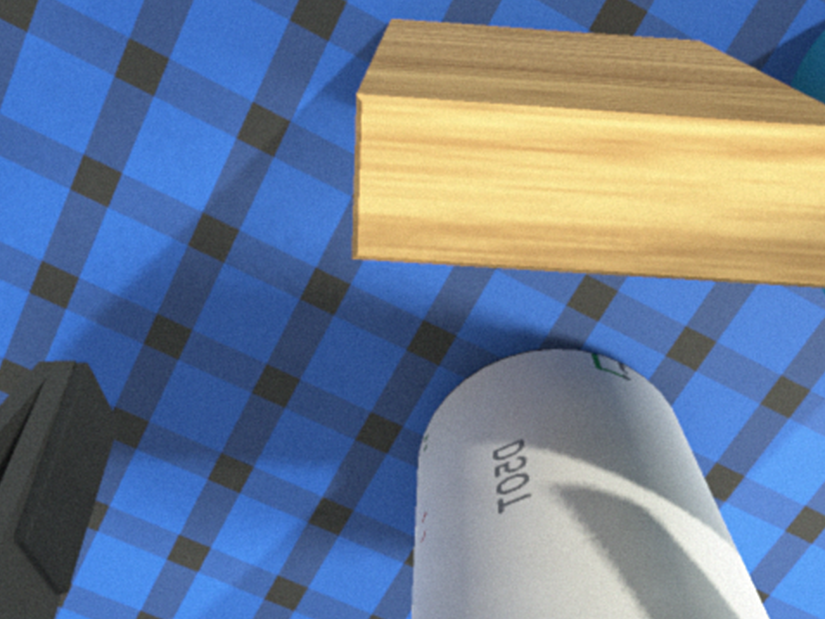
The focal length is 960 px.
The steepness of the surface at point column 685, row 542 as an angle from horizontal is 90 degrees.
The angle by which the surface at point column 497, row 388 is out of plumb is 0 degrees.
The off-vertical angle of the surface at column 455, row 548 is 0 degrees.
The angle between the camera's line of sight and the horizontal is 67 degrees.
